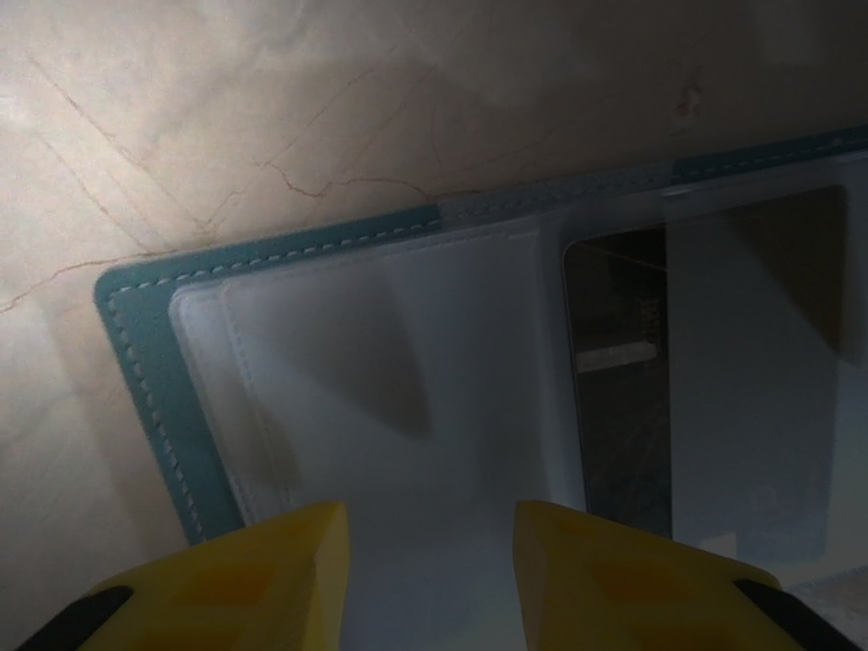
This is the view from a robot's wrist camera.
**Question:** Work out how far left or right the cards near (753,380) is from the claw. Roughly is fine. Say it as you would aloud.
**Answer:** right by sixty-seven millimetres

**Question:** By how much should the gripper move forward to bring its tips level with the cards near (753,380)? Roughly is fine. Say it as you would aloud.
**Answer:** twenty-six millimetres

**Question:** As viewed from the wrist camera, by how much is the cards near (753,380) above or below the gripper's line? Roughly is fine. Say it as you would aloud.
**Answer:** up by fourteen millimetres

